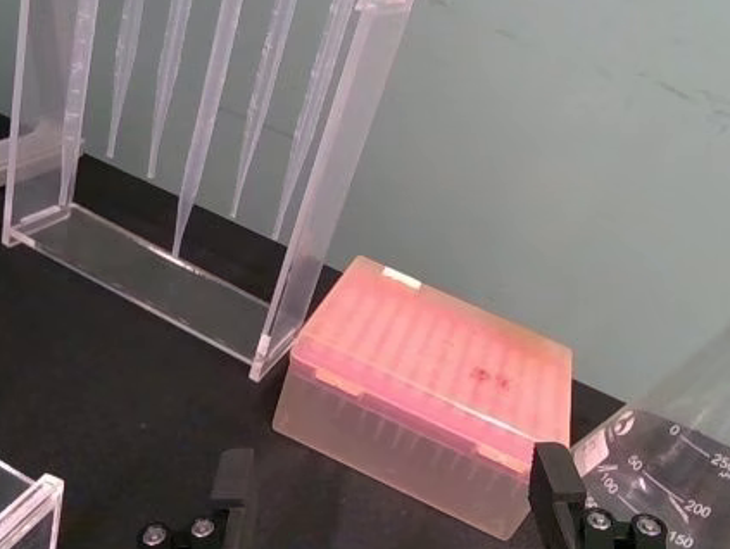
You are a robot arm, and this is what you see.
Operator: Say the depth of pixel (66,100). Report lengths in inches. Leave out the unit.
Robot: 12.6
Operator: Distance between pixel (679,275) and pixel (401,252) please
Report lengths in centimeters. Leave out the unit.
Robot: 28.8
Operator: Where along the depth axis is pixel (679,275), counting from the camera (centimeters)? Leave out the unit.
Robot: 69.6
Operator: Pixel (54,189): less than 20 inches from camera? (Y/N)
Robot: Y
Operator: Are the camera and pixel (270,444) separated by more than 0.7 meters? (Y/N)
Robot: N
